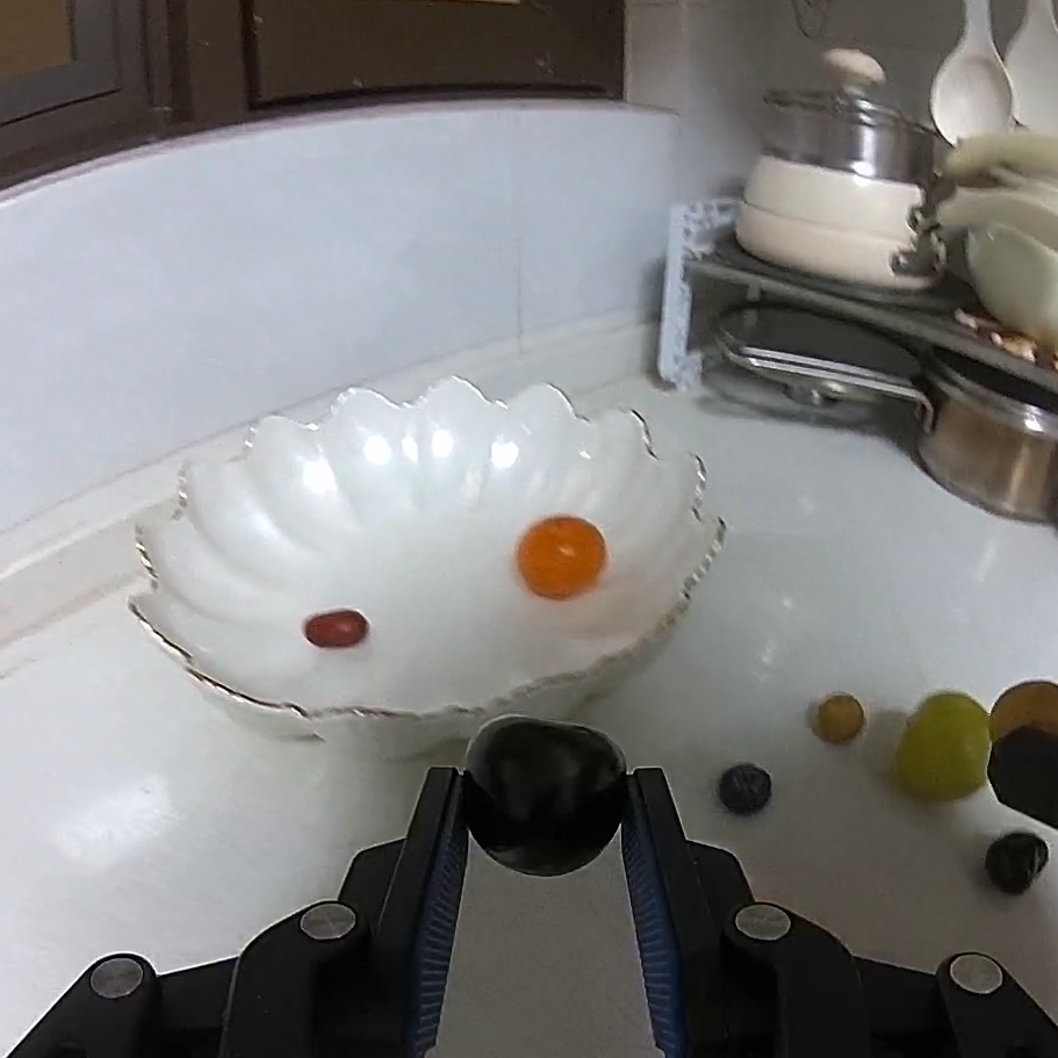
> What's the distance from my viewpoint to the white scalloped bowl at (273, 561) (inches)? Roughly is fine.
About 15in from the camera.
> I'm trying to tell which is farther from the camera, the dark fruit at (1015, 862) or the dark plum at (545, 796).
The more distant is the dark fruit.
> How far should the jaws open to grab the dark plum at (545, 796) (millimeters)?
About 27mm.
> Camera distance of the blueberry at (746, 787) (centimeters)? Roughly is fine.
Approximately 27cm.
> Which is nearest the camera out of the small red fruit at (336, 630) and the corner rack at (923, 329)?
the small red fruit
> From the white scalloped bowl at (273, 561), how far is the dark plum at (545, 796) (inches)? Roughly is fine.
Somewhere around 13in.
